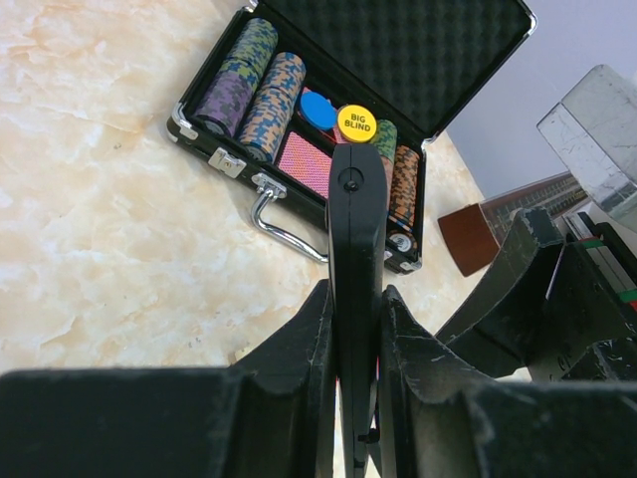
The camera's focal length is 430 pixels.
i need the depth for pixel (x=562, y=83)
Answer in inches. Format: JSON
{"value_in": 25.8}
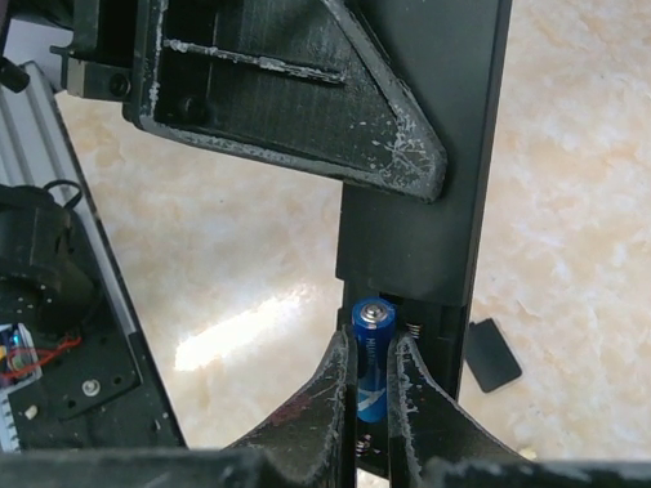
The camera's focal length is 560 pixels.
i need the depth for pixel (x=524, y=477)
Answer in inches. Format: JSON
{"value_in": 1.2}
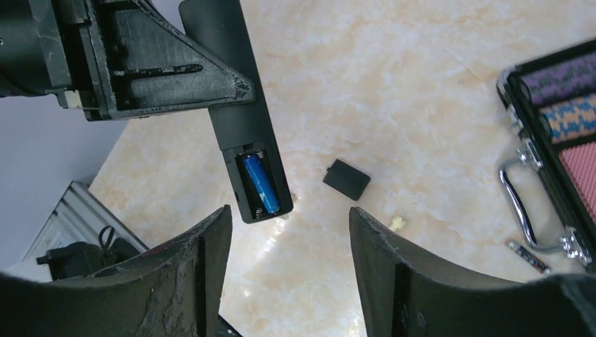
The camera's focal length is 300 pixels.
i need the depth for pixel (x=231, y=255)
Answer in inches. Format: JSON
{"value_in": 17.7}
